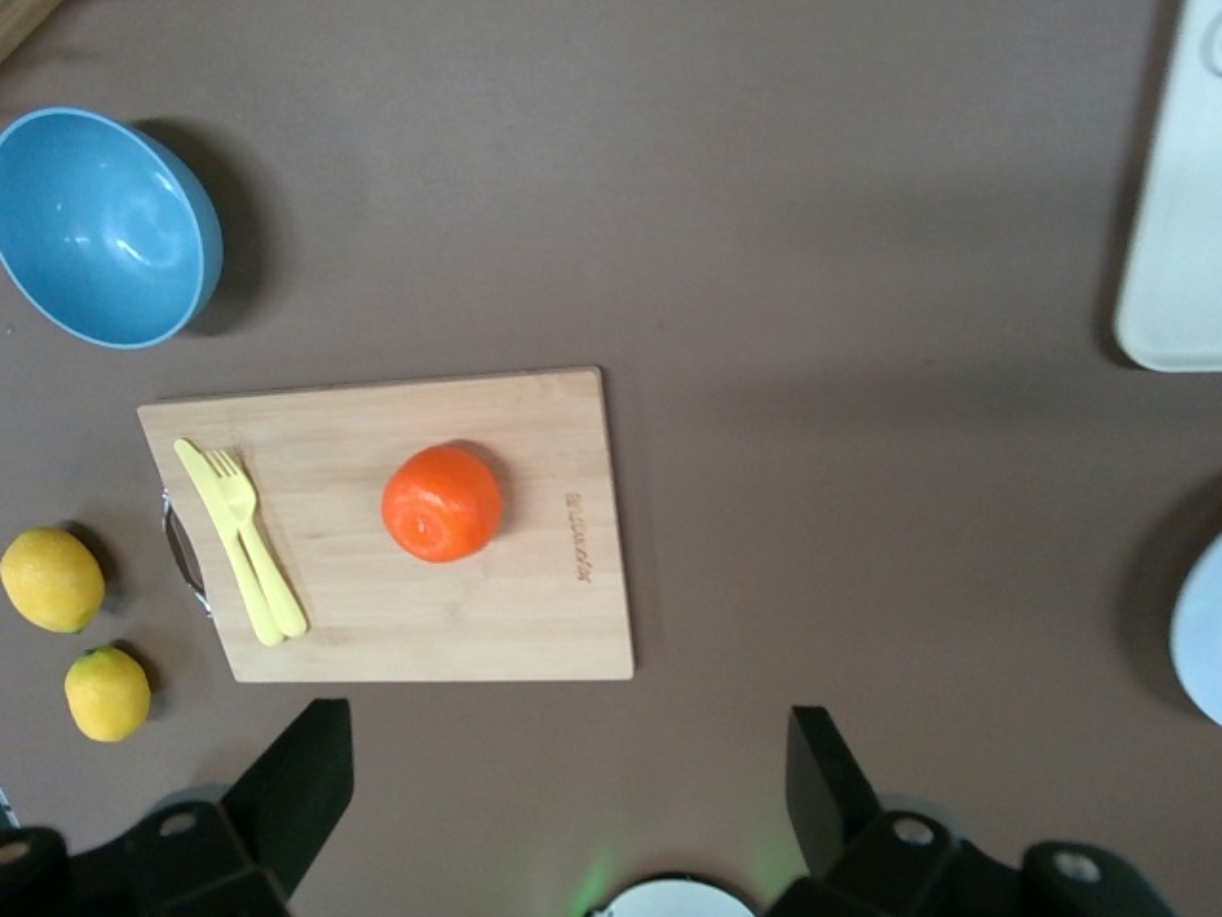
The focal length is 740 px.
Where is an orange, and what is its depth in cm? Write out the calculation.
Position in the image: (443, 505)
Endpoints: (403, 546), (484, 465)
Size in the image = √((484 − 403)² + (546 − 465)²) = 115 px
True size ≈ 7.2 cm
Depth = focal length × true size ÷ size in the image = 740 × 7.2 ÷ 115 = 46.3 cm
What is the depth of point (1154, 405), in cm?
45.4
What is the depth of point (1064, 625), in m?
0.518
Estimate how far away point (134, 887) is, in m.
0.096
